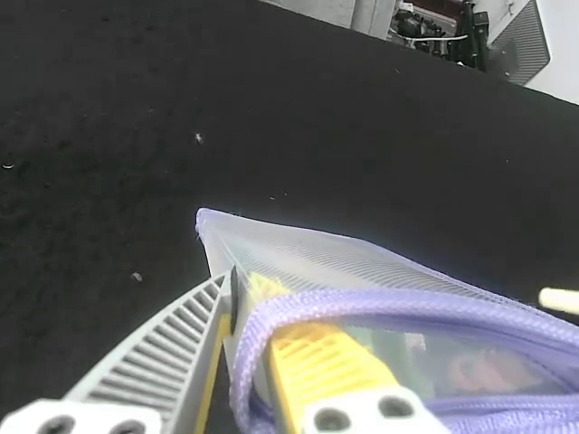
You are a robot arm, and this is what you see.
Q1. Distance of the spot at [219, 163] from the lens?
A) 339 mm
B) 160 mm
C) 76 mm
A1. A

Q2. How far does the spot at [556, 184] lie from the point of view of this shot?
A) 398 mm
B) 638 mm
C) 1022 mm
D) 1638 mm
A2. A

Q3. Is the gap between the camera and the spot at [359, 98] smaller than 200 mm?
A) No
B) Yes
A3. A

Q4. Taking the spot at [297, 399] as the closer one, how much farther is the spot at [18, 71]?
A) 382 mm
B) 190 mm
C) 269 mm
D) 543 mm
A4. C

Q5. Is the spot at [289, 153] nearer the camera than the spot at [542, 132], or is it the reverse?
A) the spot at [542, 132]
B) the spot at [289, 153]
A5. B

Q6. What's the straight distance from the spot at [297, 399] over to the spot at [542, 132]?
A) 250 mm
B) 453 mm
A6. B

